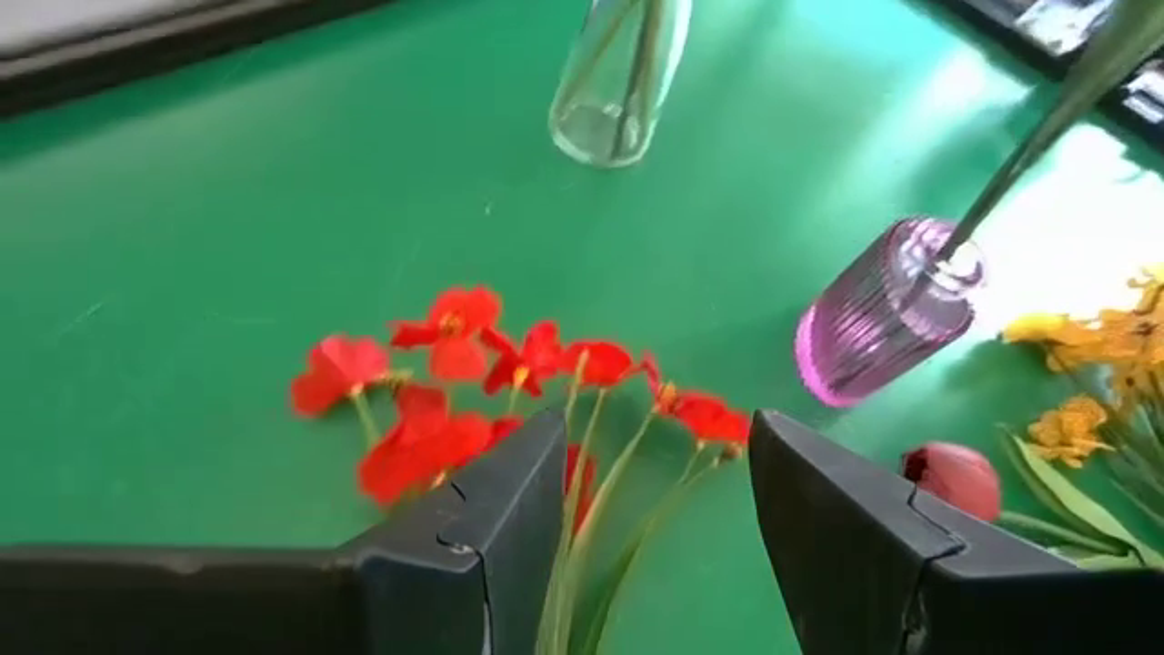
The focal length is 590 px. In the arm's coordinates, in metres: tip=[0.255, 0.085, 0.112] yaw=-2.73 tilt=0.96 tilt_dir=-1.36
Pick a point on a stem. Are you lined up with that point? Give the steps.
Stem: at (357, 397)
Where the gripper would land if it went straight down: (519, 572)
Error right in the image ≈ -0.067 m
Error up in the image ≈ 0.058 m
Image right, in the arm's axes = (cos(yaw), sin(yaw)) = (cos(-2.73), sin(-2.73)) = (-0.916, -0.400)
Image up, in the arm's axes = (-sin(yaw), cos(yaw)) = (0.400, -0.916)
Move = error right × image right + error up × image up = -0.067 × (-0.916, -0.400) + 0.058 × (0.400, -0.916) = (0.085, -0.026) m
New position = tip + move = (0.255, 0.085) + (0.085, -0.026) = (0.340, 0.059) m
Length of the move = √(0.085² + (-0.026)²) = 0.089 m
Lined up (within 0.02 m)? 0.089 ≥ 0.02, so no
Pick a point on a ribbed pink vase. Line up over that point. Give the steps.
Ribbed pink vase: at (892, 312)
Where the gripper would land if it went straight down: (519, 572)
Error right in the image ≈ 0.134 m
Error up in the image ≈ 0.093 m
Image right, in the arm's axes = (cos(yaw), sin(yaw)) = (cos(-2.73), sin(-2.73)) = (-0.916, -0.400)
Image up, in the arm's axes = (-sin(yaw), cos(yaw)) = (0.400, -0.916)
Move = error right × image right + error up × image up = 0.134 × (-0.916, -0.400) + 0.093 × (0.400, -0.916) = (-0.086, -0.139) m
New position = tip + move = (0.255, 0.085) + (-0.086, -0.139) = (0.169, -0.054) m
Length of the move = √((-0.086)² + (-0.139)²) = 0.163 m
Lined up to begin with (within 0.02 m)? 0.163 ≥ 0.02, so no
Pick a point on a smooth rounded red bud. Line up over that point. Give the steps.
Smooth rounded red bud: at (952, 472)
Where the gripper would land if it went straight down: (519, 572)
Error right in the image ≈ 0.183 m
Error up in the image ≈ 0.046 m
Image right, in the arm's axes = (cos(yaw), sin(yaw)) = (cos(-2.73), sin(-2.73)) = (-0.916, -0.400)
Image up, in the arm's axes = (-sin(yaw), cos(yaw)) = (0.400, -0.916)
Move = error right × image right + error up × image up = 0.183 × (-0.916, -0.400) + 0.046 × (0.400, -0.916) = (-0.149, -0.115) m
New position = tip + move = (0.255, 0.085) + (-0.149, -0.115) = (0.106, -0.030) m
Length of the move = √((-0.149)² + (-0.115)²) = 0.188 m
Lined up to begin with (within 0.02 m)? 0.188 ≥ 0.02, so no
